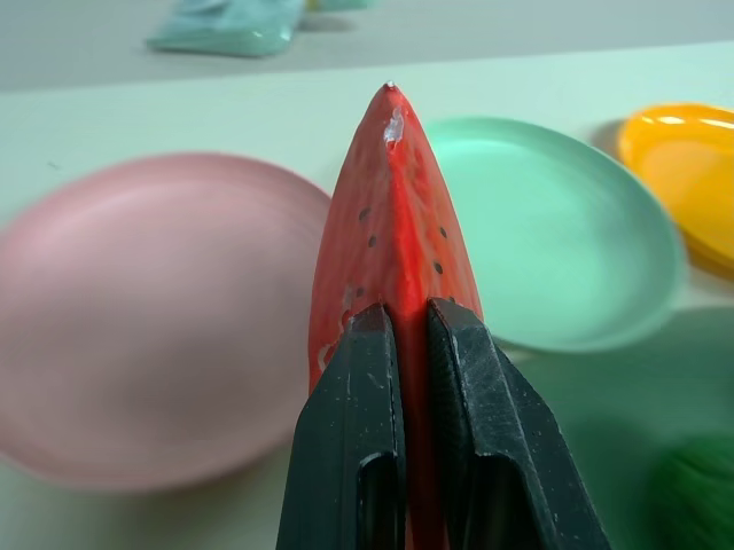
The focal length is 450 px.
- distance from camera to the pink plate at (148, 309): 0.24 meters
- distance from camera to the point at (24, 265): 0.24 meters
- distance from camera to the point at (653, 337): 0.26 meters
- distance from camera to the point at (410, 457): 0.07 meters
- distance from camera to the point at (678, 272): 0.26 meters
